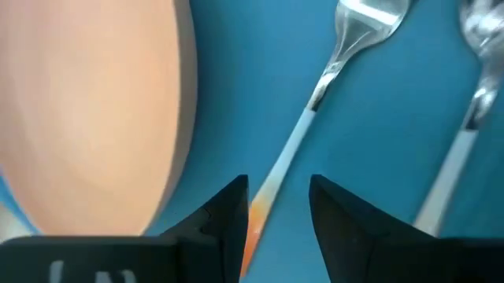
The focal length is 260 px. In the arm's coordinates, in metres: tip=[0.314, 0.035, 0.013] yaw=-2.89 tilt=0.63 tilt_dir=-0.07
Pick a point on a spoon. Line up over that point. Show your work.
Spoon: at (485, 95)
Going straight down, the gripper lands at: (306, 171)
Offset right in the image ≈ 0.067 m
Offset up in the image ≈ 0.039 m
Image right, in the arm's axes = (cos(yaw), sin(yaw)) = (cos(-2.89), sin(-2.89)) = (-0.969, -0.249)
Image up, in the arm's axes = (-sin(yaw), cos(yaw)) = (0.249, -0.969)
Move = offset right * image right + offset up * image up = 0.067 * (-0.969, -0.249) + 0.039 * (0.249, -0.969) = (-0.055, -0.054) m
Target = tip + move = (0.314, 0.035) + (-0.055, -0.054) = (0.259, -0.019) m
Distance to move = sqrt((-0.055)^2 + (-0.054)^2) = 0.077 m
Lined up before the move (within 0.02 m)? 0.077 >= 0.02, so no
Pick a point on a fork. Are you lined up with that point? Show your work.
Fork: at (346, 47)
Going straight down, the gripper lands at: (306, 171)
Offset right in the image ≈ 0.018 m
Offset up in the image ≈ 0.059 m
Image right, in the arm's axes = (cos(yaw), sin(yaw)) = (cos(-2.89), sin(-2.89)) = (-0.969, -0.249)
Image up, in the arm's axes = (-sin(yaw), cos(yaw)) = (0.249, -0.969)
Move = offset right * image right + offset up * image up = 0.018 * (-0.969, -0.249) + 0.059 * (0.249, -0.969) = (-0.003, -0.062) m
Target = tip + move = (0.314, 0.035) + (-0.003, -0.062) = (0.311, -0.027) m
Distance to move = sqrt((-0.003)^2 + (-0.062)^2) = 0.062 m
Lined up (within 0.02 m)? 0.062 >= 0.02, so no
